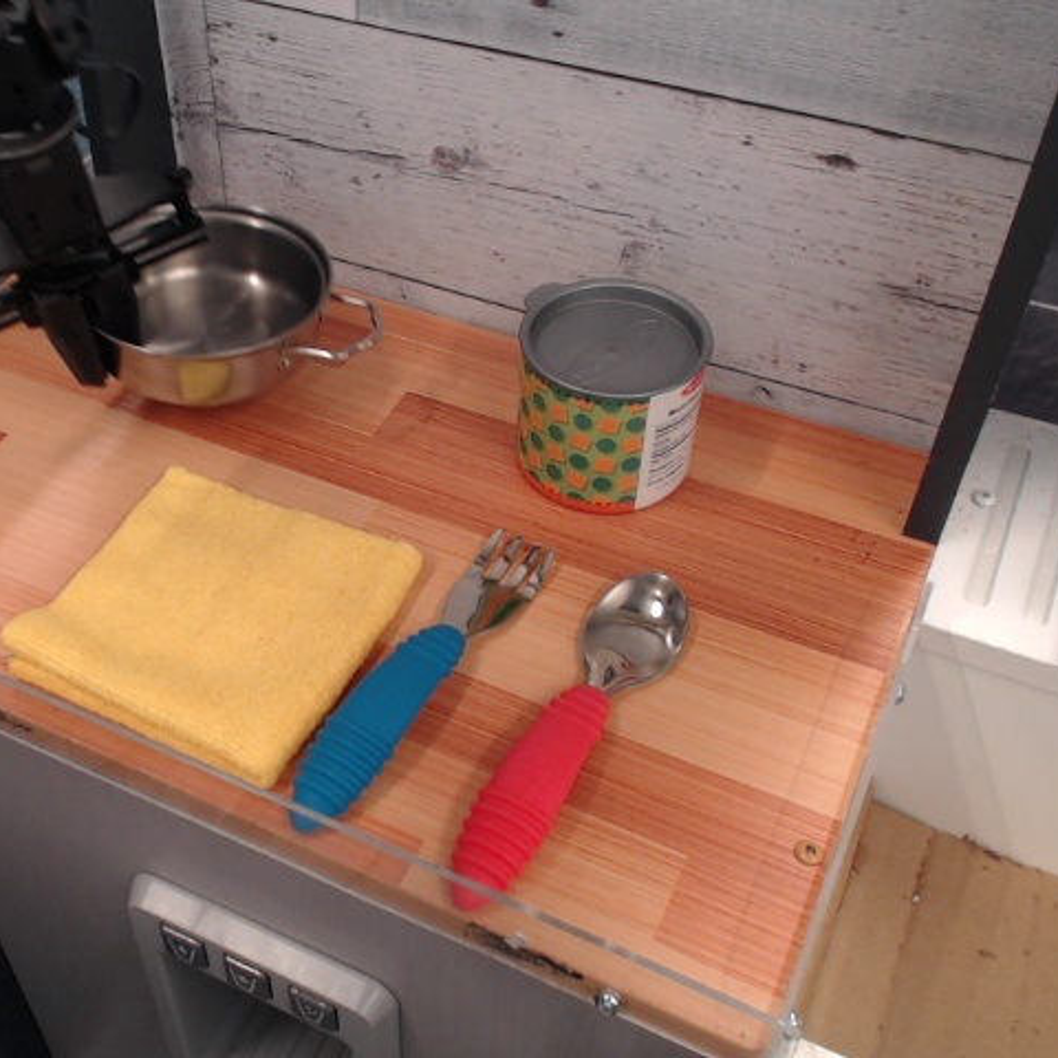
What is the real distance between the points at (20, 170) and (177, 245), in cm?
7.4
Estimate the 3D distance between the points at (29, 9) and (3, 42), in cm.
1.7
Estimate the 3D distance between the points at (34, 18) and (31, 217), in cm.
6.4
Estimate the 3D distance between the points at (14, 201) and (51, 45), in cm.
5.5
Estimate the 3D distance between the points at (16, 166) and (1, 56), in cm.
3.8
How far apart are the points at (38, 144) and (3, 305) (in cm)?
7.1
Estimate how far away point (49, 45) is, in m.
0.409
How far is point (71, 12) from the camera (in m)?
0.429
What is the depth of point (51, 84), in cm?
42.7
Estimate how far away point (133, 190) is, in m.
0.477
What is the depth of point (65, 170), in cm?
44.3
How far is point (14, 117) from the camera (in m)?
0.422
